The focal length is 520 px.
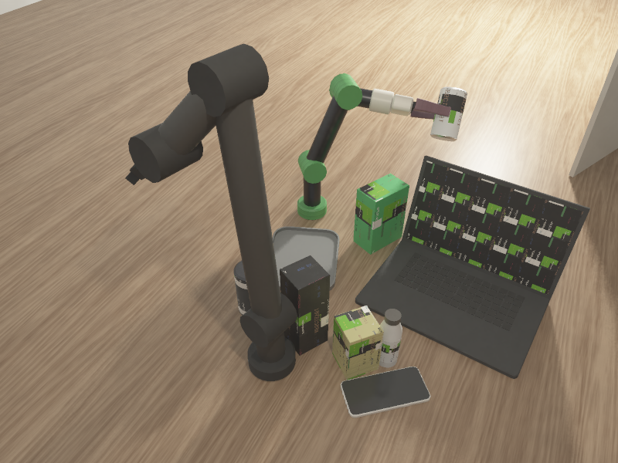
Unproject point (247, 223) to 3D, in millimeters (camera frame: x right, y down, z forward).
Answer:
(-92, -12, 784)

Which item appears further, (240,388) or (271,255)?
(240,388)

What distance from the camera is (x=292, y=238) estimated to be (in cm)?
130.9

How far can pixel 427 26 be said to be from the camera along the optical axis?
2.46 m

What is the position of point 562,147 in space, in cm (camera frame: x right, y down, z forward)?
(79.9, -26.6, 164.5)

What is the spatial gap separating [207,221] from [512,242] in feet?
2.45

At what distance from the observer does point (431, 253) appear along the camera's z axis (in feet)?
4.12

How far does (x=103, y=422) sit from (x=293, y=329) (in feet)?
1.24

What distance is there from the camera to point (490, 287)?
3.838 ft

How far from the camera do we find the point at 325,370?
1018mm

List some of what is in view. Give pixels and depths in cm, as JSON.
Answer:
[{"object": "box", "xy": [380, 213], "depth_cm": 119.9}, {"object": "phone", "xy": [384, 391], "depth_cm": 97.4}, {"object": "can", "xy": [450, 123], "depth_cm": 126.5}]

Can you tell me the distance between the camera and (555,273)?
111.9 centimetres

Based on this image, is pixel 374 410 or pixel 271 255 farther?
pixel 374 410

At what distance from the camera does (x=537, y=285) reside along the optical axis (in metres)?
1.15

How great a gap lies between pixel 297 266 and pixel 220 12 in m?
2.07

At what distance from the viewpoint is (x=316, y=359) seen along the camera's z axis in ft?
3.41

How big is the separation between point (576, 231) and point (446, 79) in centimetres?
111.6

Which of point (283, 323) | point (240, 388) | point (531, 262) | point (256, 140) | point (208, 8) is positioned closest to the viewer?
point (256, 140)
